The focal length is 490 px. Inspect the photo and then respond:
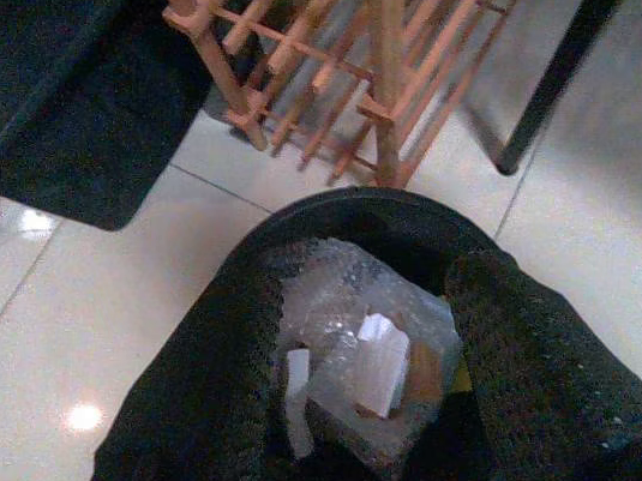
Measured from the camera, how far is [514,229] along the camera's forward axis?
23.59 inches

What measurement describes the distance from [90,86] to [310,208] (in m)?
0.293

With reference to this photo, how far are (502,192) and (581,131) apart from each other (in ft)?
0.423

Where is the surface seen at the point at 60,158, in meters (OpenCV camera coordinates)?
(-0.274, -0.086, 0.516)

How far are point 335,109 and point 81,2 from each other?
30.3 centimetres

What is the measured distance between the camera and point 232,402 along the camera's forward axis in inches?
2.57

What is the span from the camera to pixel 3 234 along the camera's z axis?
2.248 ft

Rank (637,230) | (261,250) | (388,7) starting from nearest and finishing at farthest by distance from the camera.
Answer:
(388,7) < (261,250) < (637,230)

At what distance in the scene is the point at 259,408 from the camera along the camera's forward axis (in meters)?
0.073

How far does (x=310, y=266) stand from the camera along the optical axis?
41.2 cm

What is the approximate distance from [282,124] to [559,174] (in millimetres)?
353

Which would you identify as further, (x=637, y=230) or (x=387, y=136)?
(x=637, y=230)

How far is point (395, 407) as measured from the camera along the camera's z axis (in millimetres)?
397

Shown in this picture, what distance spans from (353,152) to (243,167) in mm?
150

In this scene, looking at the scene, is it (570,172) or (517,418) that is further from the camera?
(570,172)

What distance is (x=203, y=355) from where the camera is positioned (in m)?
0.069

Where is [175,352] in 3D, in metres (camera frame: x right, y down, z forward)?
(-0.021, 0.016, 0.071)

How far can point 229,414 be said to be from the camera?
6.4 cm

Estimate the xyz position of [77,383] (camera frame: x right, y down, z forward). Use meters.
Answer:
(-0.308, 0.181, 0.623)

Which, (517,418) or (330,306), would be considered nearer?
(517,418)

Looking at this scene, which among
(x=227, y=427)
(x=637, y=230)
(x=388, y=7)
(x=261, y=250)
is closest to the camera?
(x=227, y=427)

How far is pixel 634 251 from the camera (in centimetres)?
58.5

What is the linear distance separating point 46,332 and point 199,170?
0.959ft
